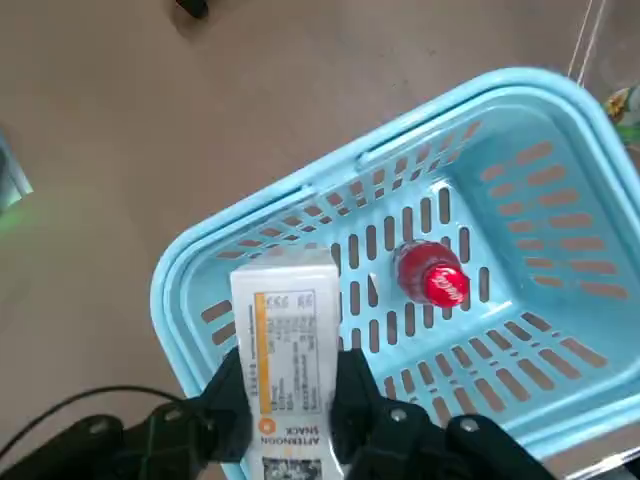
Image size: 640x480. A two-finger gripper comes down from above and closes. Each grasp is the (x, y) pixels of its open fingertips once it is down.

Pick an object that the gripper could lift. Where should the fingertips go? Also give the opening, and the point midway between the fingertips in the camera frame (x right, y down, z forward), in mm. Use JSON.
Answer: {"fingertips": [[389, 254], [484, 302]], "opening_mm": 72, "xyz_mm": [78, 23, 266]}

